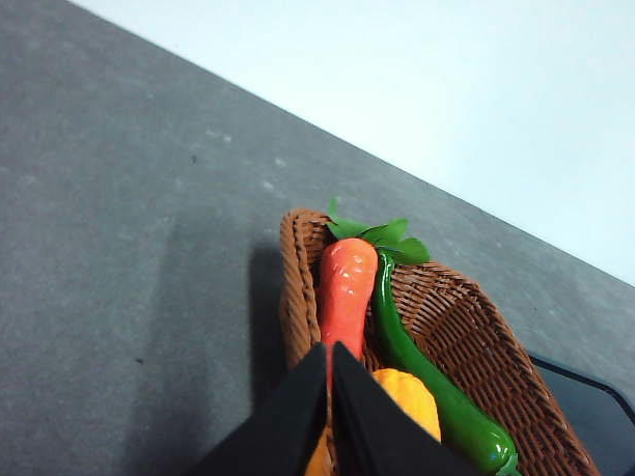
- Which is at less depth: the spot at pixel x=265, y=459 or the spot at pixel x=412, y=388?
- The spot at pixel x=265, y=459.
- What is the depth separation between the spot at pixel x=78, y=307 and the spot at pixel x=139, y=139, the farther of the two in metres? Roughly is fine.
- 0.18 meters.
- Distance from camera: which is greater, the spot at pixel x=613, y=37 or the spot at pixel x=280, y=379?
- The spot at pixel x=613, y=37.
- distance camera the spot at pixel x=386, y=313
Use metres. Roughly is fine.
- 0.34 meters.
- Estimate the real-world distance between the spot at pixel x=613, y=37 and the spot at pixel x=412, y=388. Use metres. Roughly is fine.
- 0.73 meters.
